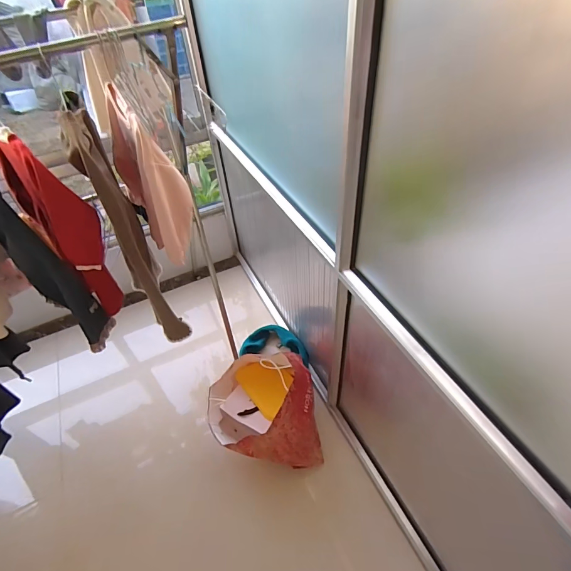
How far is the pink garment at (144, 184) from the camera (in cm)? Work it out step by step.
Edges: (106, 86), (189, 246)
Physical size: about 49.3 cm
Size in the image = sqrt((189 - 106)^2 + (246 - 86)^2) = 180 px
Focal length: about 360 px
Distance from the camera = focal length * physical size / size in the image = 360 * 49.3 / 180 = 98.6 cm
